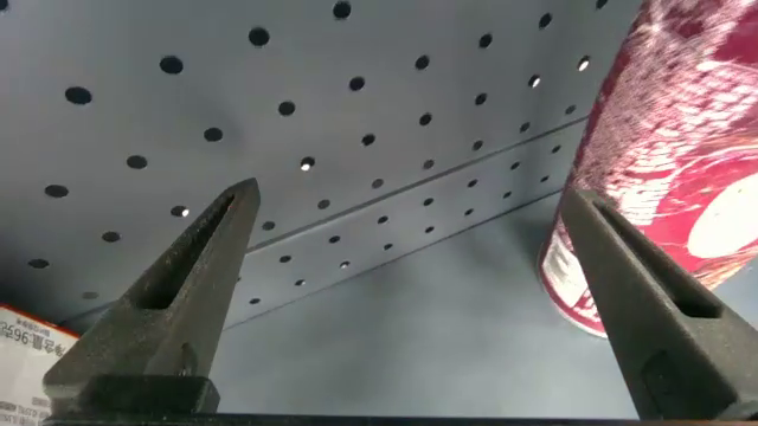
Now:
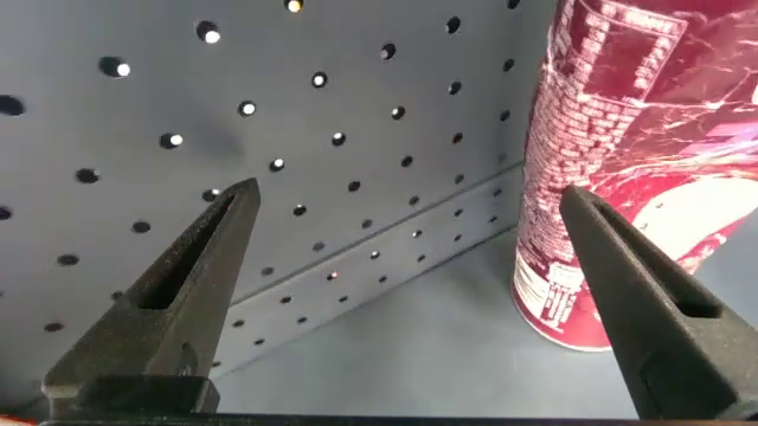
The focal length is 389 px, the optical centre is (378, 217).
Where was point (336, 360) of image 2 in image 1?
[334, 326]
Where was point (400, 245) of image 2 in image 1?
[409, 211]
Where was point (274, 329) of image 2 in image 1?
[271, 289]
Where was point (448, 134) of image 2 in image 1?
[471, 94]
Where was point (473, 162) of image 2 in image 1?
[495, 127]
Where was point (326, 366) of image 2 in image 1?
[323, 331]
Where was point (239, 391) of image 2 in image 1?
[234, 351]
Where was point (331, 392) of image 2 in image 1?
[326, 357]
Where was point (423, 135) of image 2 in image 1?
[447, 90]
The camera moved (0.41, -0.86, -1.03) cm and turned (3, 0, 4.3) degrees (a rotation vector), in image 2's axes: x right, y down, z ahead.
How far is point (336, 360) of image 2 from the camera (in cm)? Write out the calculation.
Same point in image 1: (334, 326)
Lens distortion: small
Without the rotation = (334, 326) rotated by (-3, 0, -4.3) degrees = (342, 351)
Disparity in y = 351 - 360 = -9 px, too small to triangulate
Estimated depth ≈ 20.7 cm
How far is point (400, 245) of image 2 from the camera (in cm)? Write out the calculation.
Same point in image 1: (409, 211)
Lens distortion: small
Without the rotation = (409, 211) rotated by (-3, 0, -4.3) degrees = (409, 229)
Disparity in y = 229 - 245 = -16 px
Pixels from centre = 229 - 217 = 12 px
Depth = (focal length · move down - pixels from centre · move ahead) / disparity = (389 · (-0.86) - 12 · (-1.03)) / (-16) = (-334.54 - (-12.36)) / (-16) = -322.18 / (-16) = 20.1 cm
